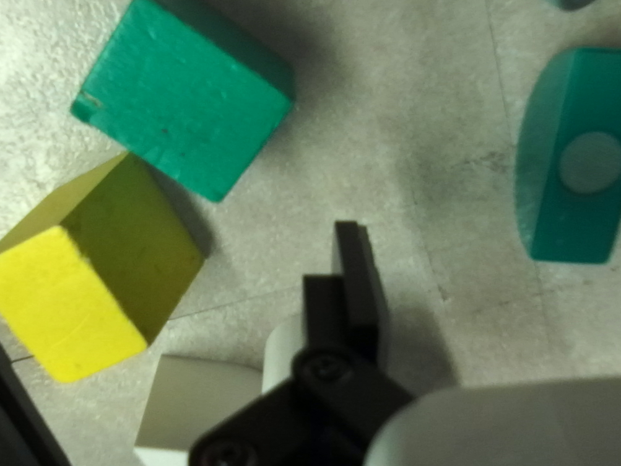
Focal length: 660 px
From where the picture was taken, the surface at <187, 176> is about one hundred fifty-one millimetres away.
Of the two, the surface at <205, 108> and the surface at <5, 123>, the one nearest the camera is the surface at <205, 108>.
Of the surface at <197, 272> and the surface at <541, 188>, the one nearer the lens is the surface at <541, 188>.
